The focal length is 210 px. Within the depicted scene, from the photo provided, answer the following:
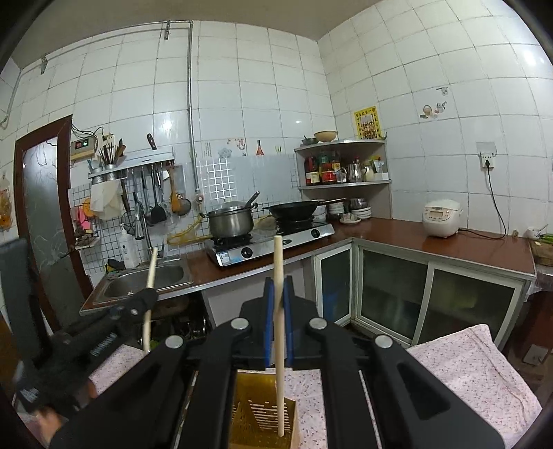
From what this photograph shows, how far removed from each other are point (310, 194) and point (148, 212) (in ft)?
4.082

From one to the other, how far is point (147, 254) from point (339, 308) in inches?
52.08

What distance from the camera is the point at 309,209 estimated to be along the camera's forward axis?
1.274 meters

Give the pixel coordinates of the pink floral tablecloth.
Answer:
(466, 362)

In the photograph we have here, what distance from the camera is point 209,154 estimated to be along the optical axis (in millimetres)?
1341

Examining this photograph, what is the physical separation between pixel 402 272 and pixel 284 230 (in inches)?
28.53

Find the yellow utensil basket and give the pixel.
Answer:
[263, 414]

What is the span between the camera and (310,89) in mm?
1686

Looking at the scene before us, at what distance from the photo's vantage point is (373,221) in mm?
1569

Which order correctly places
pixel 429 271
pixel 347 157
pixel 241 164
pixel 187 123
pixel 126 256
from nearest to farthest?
1. pixel 429 271
2. pixel 126 256
3. pixel 187 123
4. pixel 241 164
5. pixel 347 157

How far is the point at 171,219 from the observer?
1.233 metres

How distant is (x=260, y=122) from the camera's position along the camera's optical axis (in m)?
1.496

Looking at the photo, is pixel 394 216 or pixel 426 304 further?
pixel 394 216

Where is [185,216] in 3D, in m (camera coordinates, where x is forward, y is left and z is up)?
(1.297, 0.597, 0.071)

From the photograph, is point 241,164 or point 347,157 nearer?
point 241,164

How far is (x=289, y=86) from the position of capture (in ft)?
5.165

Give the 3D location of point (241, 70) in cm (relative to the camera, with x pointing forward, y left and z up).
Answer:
(135.1, 28.9, 125.6)

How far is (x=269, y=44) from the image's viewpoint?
1.423 m

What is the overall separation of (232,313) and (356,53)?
7.330ft
